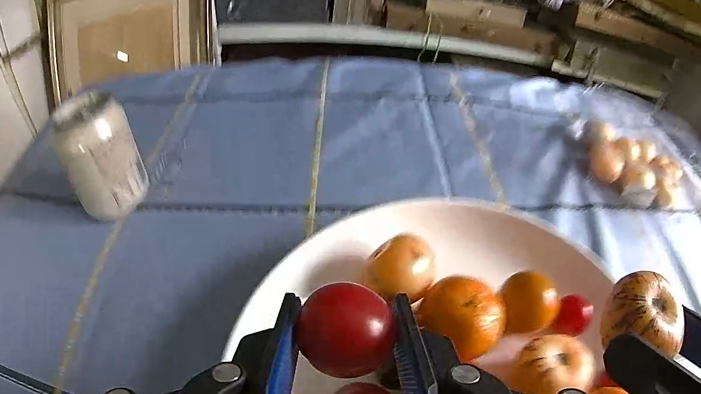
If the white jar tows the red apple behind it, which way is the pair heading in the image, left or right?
Left.
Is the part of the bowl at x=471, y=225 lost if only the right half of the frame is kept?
No.
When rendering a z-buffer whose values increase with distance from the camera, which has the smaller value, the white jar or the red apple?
The red apple.
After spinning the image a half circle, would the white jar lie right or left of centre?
Right.
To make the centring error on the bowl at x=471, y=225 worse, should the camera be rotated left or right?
Left.
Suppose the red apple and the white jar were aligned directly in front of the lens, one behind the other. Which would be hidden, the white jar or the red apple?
The white jar.
